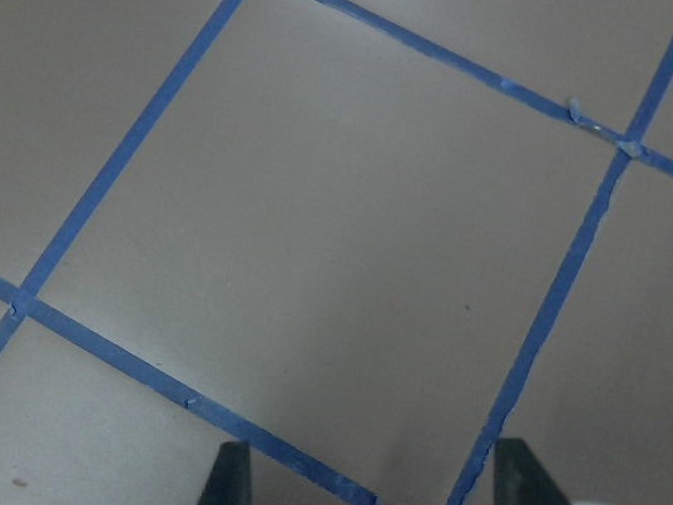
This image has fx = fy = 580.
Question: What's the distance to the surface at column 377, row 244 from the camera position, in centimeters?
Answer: about 31.7 centimeters

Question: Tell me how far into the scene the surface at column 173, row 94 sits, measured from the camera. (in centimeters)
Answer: about 33.4 centimeters

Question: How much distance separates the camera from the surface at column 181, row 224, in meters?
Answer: about 0.315 meters

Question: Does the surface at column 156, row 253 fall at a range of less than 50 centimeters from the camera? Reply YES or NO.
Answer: YES

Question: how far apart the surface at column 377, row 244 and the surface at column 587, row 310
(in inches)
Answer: about 4.6 inches

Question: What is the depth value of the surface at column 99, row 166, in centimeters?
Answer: about 32.2 centimeters

